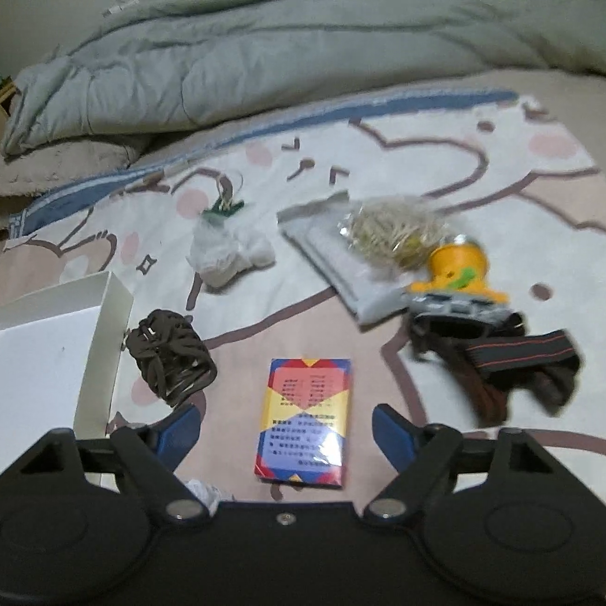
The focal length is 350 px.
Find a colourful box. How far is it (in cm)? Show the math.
Location: (306, 407)
Edge pixels: (262, 416), (346, 423)
Apparent size = √((346 − 262)² + (423 − 416)²) = 84 px
Real size ≈ 5.9 cm
Distance = focal length × real size / apparent size = 350 × 5.9 / 84 = 24.6 cm
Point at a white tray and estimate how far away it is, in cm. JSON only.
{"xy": [37, 365], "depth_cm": 36.2}
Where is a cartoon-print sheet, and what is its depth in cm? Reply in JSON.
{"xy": [505, 171], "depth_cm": 31.0}
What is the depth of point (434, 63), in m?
0.44
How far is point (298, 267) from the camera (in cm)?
32.5
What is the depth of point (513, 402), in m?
0.20
